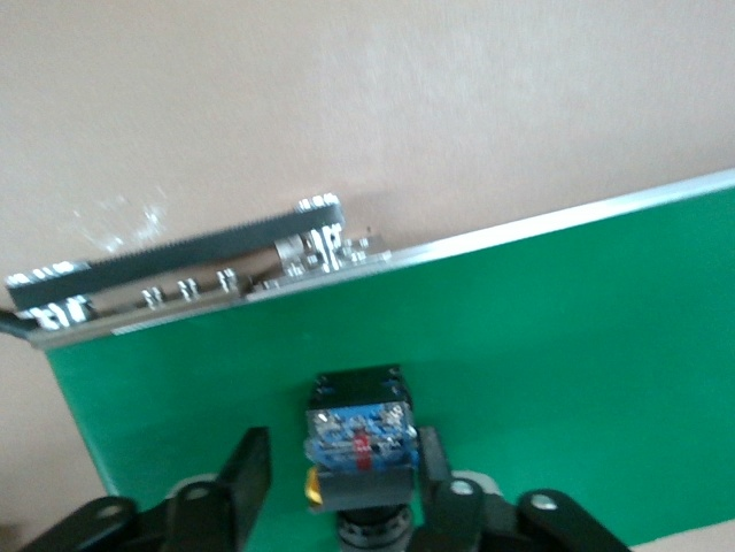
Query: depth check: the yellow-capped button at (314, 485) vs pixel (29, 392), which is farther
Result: pixel (29, 392)
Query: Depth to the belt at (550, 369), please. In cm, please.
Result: 17.2 cm
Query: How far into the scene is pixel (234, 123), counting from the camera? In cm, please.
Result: 21.0 cm
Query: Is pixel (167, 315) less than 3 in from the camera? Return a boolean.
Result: false
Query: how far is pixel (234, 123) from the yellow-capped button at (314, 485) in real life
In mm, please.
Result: 162 mm
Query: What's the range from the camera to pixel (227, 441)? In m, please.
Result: 0.173 m
